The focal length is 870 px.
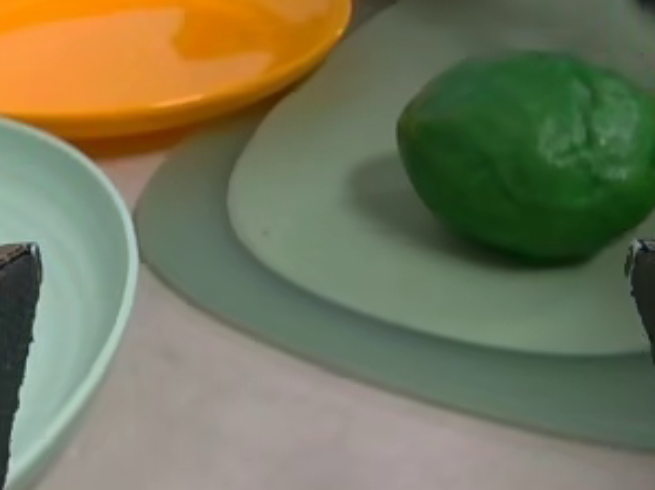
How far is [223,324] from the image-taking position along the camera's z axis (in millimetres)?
220

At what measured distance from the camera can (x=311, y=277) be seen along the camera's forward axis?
23.0 cm

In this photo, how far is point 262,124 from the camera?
0.296 metres

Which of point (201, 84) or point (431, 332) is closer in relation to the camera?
point (431, 332)

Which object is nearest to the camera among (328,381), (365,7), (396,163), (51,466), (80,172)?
(51,466)

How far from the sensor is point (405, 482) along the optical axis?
0.183 meters

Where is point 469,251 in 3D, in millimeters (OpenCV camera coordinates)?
(38, 2, 239)

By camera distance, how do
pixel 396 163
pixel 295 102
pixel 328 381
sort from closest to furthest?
pixel 328 381
pixel 396 163
pixel 295 102

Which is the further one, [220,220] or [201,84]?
[201,84]

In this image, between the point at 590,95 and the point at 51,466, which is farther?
the point at 590,95

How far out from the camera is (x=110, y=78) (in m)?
0.326

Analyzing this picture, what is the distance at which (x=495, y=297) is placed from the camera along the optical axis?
8.84 inches

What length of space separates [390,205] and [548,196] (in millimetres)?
57

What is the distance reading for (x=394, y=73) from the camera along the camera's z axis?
0.332 m

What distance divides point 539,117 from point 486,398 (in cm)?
6.9

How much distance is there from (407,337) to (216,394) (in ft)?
0.160

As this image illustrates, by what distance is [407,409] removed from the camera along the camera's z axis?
199 mm

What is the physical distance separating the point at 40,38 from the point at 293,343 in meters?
0.215

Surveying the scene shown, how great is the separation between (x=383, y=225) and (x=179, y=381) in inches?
3.09

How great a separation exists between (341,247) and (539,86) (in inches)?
2.66

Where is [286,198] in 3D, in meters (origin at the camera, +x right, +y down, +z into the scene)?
(-0.012, -0.014, 0.259)

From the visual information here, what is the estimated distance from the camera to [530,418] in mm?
196

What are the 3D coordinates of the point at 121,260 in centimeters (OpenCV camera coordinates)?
(-5.0, 0.4, 20.6)
